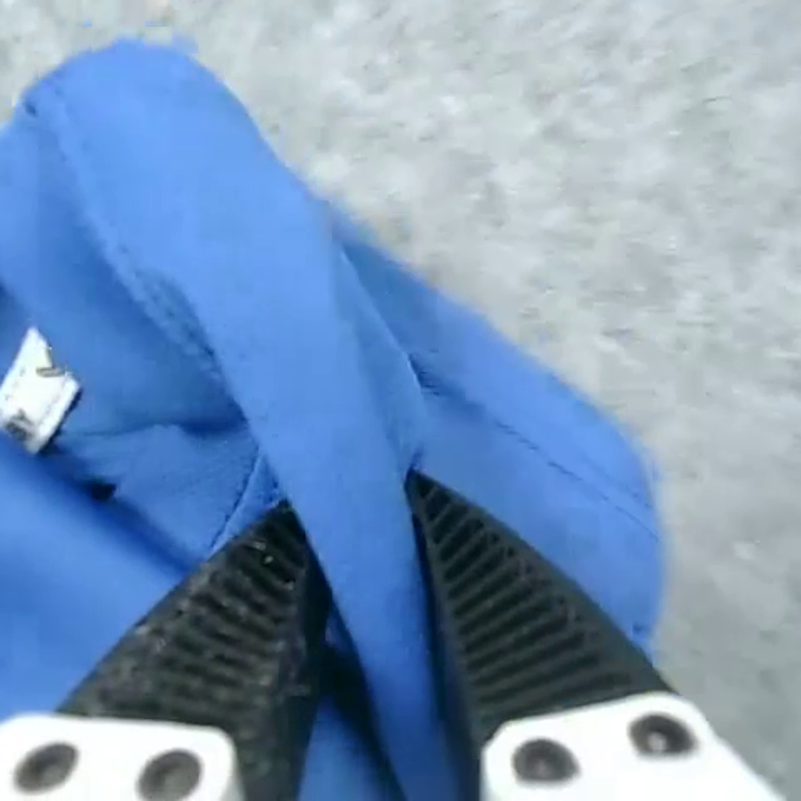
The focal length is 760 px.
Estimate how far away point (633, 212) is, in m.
0.170
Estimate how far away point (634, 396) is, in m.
0.163
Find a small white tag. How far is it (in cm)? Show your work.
Pixel: (29, 408)
Opposite edges: (8, 377), (68, 410)
Apparent size = √((68 - 8)² + (410 - 377)²) = 68 px
Actual size ≈ 1.2 cm
Depth = focal length × actual size / apparent size = 760 × 1.2 / 68 = 13.4 cm
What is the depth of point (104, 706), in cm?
8.2
